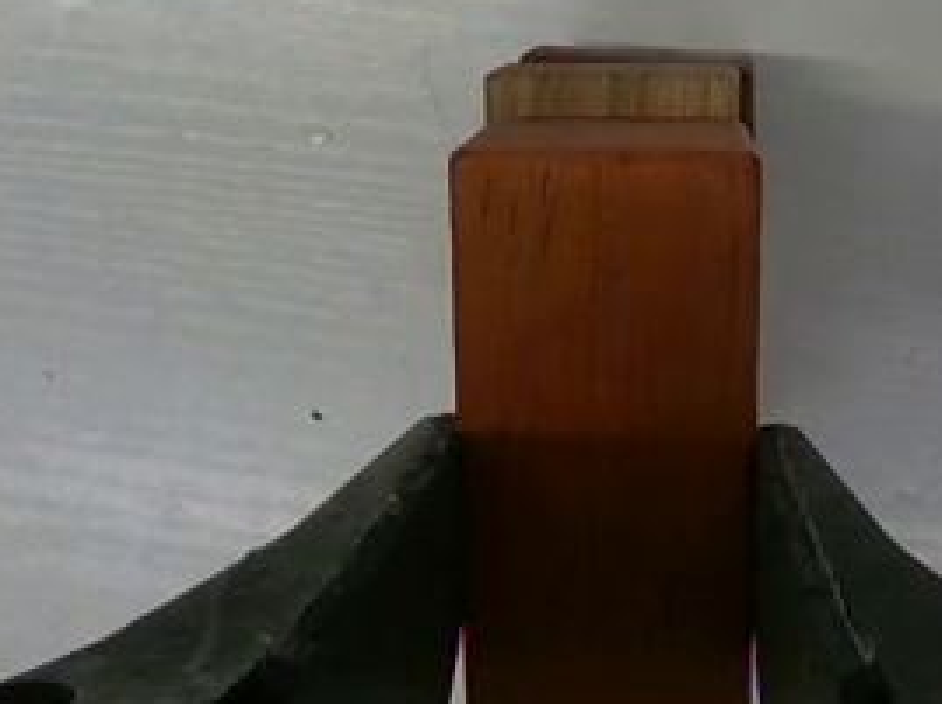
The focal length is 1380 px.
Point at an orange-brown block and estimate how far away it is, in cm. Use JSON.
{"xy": [604, 236], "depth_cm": 13.0}
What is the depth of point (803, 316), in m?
0.211
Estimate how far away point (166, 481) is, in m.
0.222
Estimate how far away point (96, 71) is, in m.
0.207
